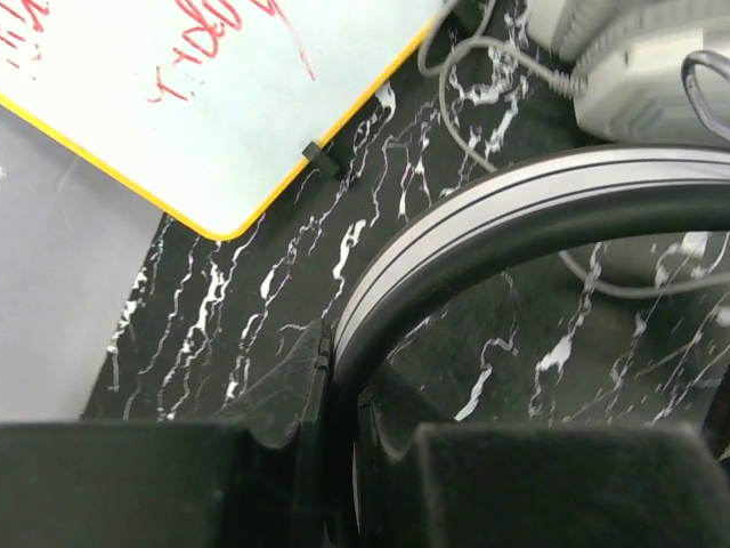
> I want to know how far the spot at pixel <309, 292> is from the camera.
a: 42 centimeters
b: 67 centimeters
a
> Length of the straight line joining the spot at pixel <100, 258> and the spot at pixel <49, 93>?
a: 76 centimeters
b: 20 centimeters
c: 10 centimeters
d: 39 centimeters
b
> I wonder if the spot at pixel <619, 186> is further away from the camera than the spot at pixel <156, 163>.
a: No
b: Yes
a
